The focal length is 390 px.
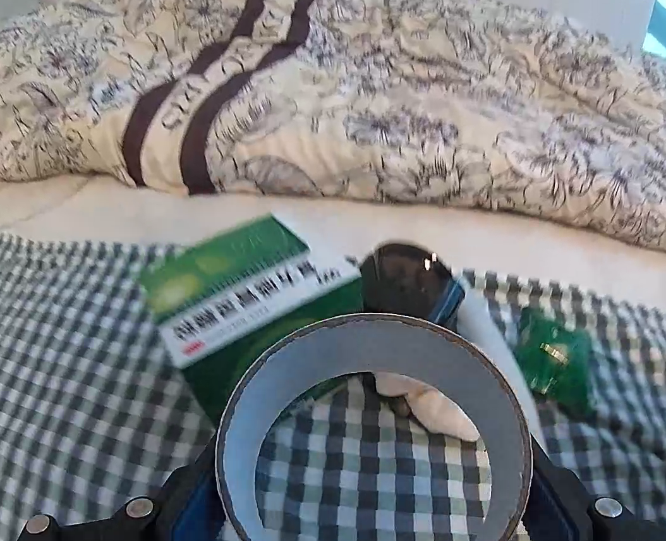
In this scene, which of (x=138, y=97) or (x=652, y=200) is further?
(x=138, y=97)

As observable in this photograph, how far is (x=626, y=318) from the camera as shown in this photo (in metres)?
0.252

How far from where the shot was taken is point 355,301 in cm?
18.0

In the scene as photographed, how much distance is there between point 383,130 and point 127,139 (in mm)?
295

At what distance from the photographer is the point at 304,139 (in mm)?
374

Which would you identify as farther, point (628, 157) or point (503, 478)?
point (628, 157)

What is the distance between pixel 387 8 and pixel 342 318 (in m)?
0.776

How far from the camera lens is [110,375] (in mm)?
220

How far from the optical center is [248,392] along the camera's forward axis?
99mm

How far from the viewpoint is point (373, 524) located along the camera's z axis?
0.157 m

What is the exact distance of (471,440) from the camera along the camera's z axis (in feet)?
0.610

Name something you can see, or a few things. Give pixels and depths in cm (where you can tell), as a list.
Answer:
- small green packet [558,361]: 20.6 cm
- green box [255,298]: 16.5 cm
- crumpled white wad [438,406]
- checked cloth [40,399]: 19.8 cm

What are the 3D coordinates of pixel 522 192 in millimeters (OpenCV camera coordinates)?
(188, -84, 356)

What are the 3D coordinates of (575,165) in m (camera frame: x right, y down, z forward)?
(0.251, -0.121, 0.346)

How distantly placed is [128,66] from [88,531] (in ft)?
2.262

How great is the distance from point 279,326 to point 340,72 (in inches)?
19.96

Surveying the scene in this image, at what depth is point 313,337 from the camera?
10.7 cm

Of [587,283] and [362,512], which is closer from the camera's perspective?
[362,512]
